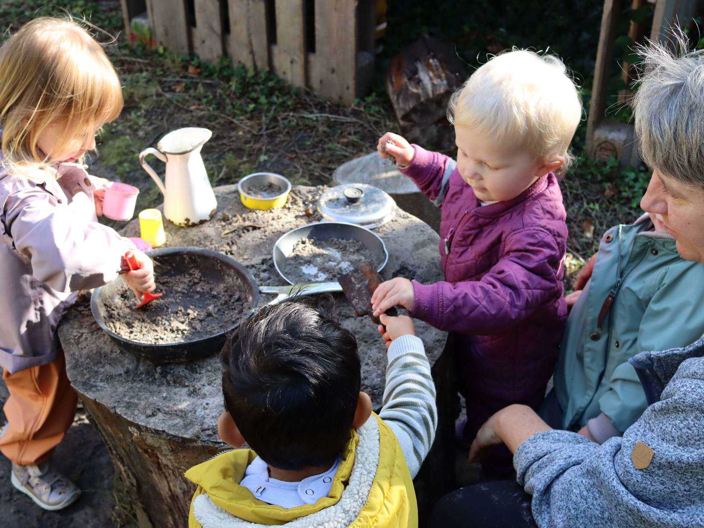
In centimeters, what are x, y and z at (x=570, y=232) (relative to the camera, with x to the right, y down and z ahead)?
(129, -18, 390)

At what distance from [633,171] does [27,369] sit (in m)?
3.64

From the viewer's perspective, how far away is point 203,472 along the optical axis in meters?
1.30

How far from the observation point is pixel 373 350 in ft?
6.90

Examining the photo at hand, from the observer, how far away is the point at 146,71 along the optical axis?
5366 mm

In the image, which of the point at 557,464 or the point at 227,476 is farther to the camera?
the point at 557,464

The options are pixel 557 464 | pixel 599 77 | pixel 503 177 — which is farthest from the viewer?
pixel 599 77

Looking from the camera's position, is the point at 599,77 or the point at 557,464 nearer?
the point at 557,464

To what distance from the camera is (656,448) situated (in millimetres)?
1405

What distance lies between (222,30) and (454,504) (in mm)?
4228

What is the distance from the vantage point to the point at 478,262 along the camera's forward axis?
214 cm

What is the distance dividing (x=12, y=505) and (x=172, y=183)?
1541 mm

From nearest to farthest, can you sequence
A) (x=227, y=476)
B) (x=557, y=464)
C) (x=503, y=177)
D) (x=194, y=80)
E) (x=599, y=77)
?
(x=227, y=476), (x=557, y=464), (x=503, y=177), (x=599, y=77), (x=194, y=80)

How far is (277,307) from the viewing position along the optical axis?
1.37 meters

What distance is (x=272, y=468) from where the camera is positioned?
135 cm

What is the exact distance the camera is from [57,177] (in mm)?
2174

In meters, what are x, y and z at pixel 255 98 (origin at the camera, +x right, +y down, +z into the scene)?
(-0.73, -1.26, 4.98)

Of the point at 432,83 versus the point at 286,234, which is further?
the point at 432,83

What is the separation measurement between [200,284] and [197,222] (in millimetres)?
409

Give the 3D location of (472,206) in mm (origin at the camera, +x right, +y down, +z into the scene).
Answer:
(405, -193, 2214)

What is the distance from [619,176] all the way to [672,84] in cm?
292

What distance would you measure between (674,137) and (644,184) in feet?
9.50

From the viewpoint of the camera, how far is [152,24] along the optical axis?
5.38 meters
